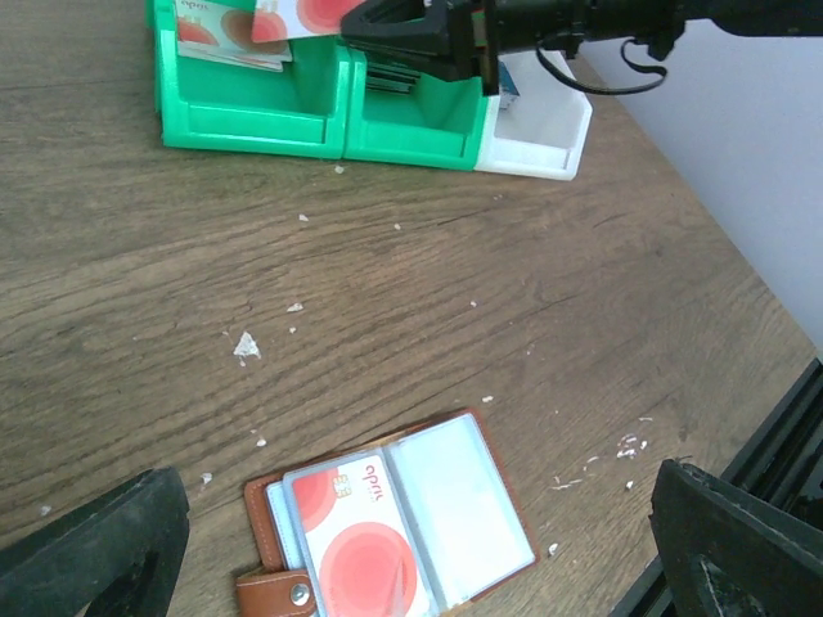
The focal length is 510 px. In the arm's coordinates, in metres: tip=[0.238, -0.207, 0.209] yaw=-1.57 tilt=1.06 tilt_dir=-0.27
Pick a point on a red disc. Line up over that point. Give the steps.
Red disc: at (367, 568)
Going straight down, the gripper lands at: (258, 576)
Offset right in the picture ≈ 0.055 m
Offset up in the picture ≈ 0.005 m
Picture right, in the arm's axes = (cos(yaw), sin(yaw)) = (cos(-1.57), sin(-1.57)) = (0.001, -1.000)
Picture up, in the arm's axes = (-sin(yaw), cos(yaw)) = (1.000, 0.001)
Move = offset right * picture right + offset up * picture up = 0.055 * (0.001, -1.000) + 0.005 * (1.000, 0.001) = (0.005, -0.055) m
Target = tip + move = (0.238, -0.207) + (0.005, -0.055) = (0.243, -0.262) m
Length of the move = sqrt(0.005^2 + (-0.055)^2) = 0.055 m
Lined up before the move (within 0.02 m)? 0.055 >= 0.02, so no
